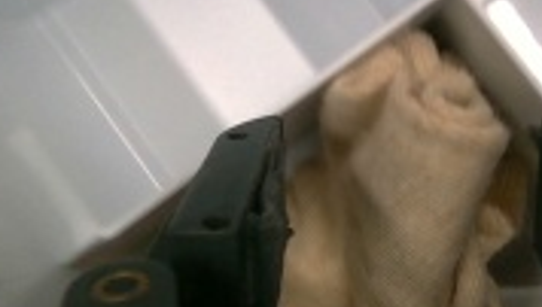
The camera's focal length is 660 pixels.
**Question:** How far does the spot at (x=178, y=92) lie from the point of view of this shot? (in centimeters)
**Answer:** 16.3 cm

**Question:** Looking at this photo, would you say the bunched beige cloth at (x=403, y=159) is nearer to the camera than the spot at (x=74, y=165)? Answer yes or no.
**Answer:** yes

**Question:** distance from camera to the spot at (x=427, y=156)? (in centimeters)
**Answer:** 10.6 cm

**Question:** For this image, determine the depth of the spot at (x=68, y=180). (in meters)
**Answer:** 0.139 m

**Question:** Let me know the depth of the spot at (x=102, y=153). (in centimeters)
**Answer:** 15.8 cm

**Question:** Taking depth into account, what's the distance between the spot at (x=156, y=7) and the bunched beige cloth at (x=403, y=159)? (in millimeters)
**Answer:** 84 mm

